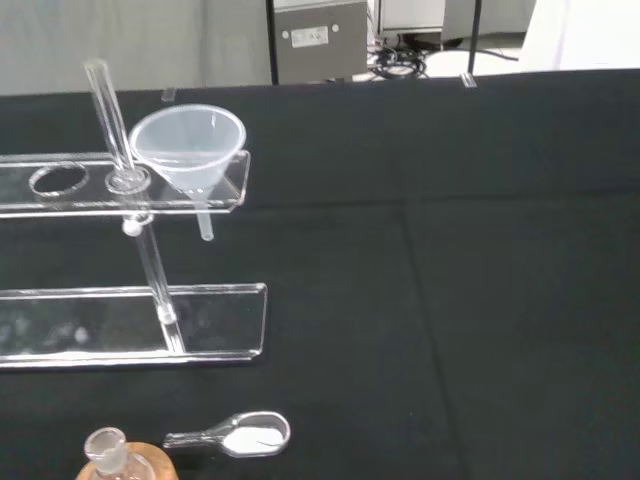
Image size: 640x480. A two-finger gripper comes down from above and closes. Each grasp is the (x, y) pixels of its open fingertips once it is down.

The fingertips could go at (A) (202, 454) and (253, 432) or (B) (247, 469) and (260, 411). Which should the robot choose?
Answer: B

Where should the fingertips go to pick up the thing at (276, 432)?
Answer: [[227, 470], [228, 416]]

